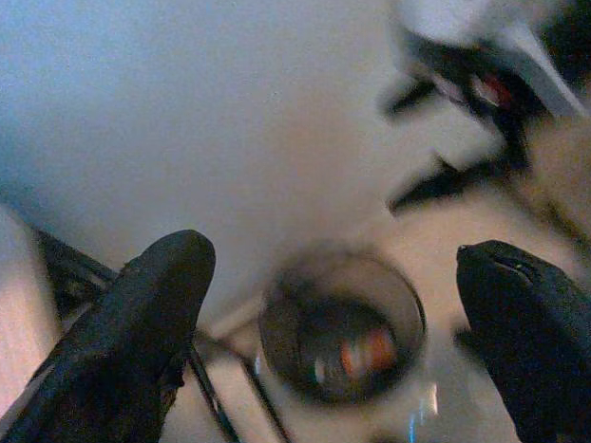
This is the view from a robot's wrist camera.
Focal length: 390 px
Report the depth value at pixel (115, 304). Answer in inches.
2.6
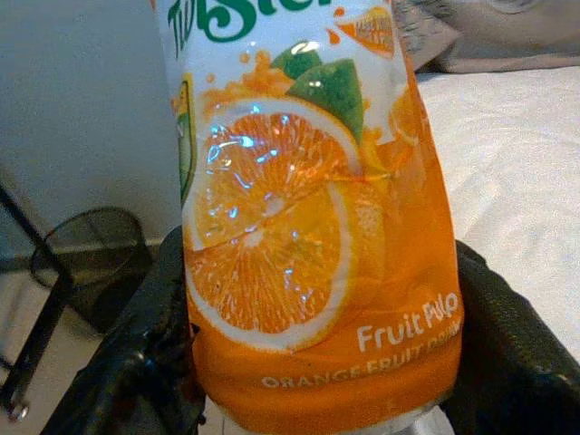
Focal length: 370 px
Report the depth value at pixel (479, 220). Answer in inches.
14.1
